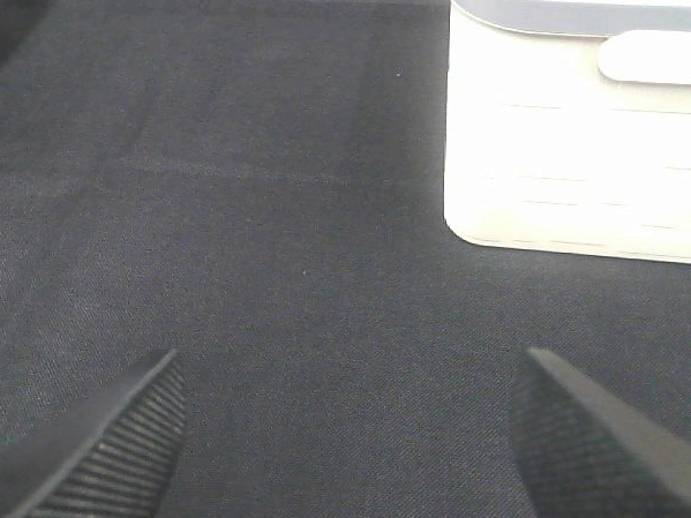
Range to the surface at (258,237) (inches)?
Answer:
About 17.6 inches.
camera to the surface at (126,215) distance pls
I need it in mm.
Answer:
About 465 millimeters.
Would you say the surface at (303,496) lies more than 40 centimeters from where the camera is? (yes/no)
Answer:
No.
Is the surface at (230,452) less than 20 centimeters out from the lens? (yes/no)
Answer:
No.
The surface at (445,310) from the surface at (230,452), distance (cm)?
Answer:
About 16.9 centimeters.
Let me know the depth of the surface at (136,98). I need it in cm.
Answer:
About 55.3 centimeters.
